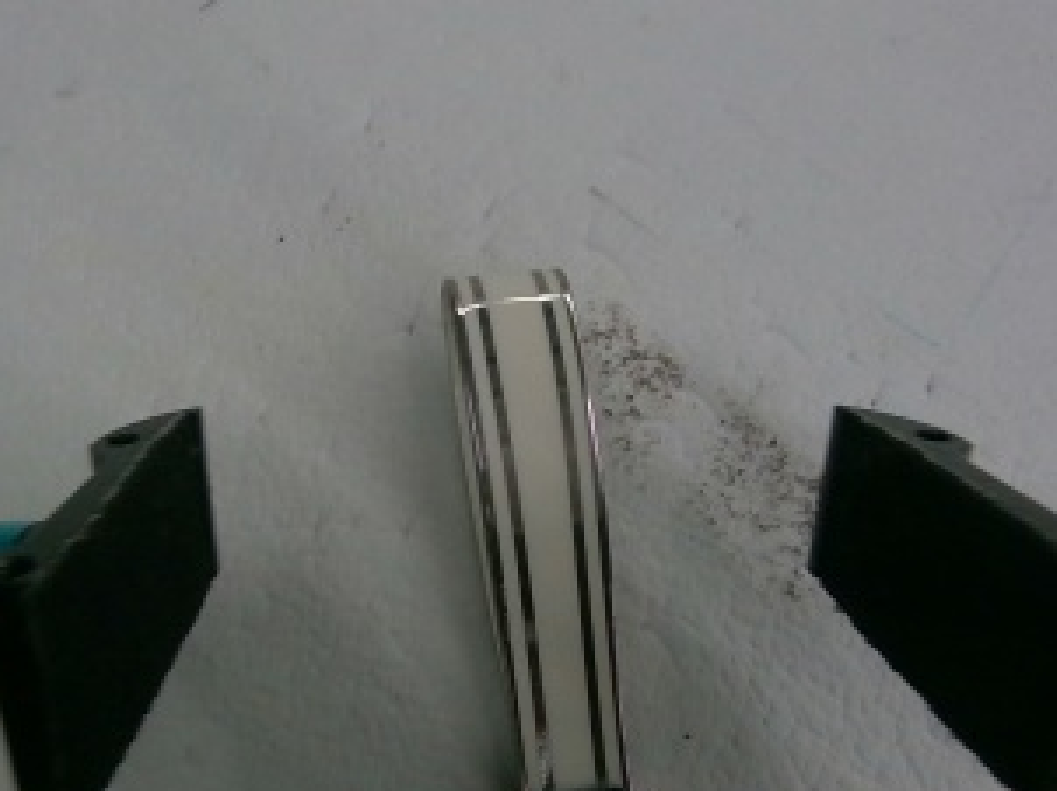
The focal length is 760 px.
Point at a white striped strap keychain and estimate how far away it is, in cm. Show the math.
Position in the image: (523, 407)
Opposite edges: (488, 569), (606, 551)
Size in pixels = √((606 − 488)² + (569 − 551)²) = 119 px
Real size ≈ 1.6 cm
Depth = focal length × real size / size in pixels = 760 × 1.6 / 119 = 10.2 cm
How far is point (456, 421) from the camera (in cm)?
12.0
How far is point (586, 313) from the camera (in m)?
0.13
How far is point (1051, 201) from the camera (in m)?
0.14
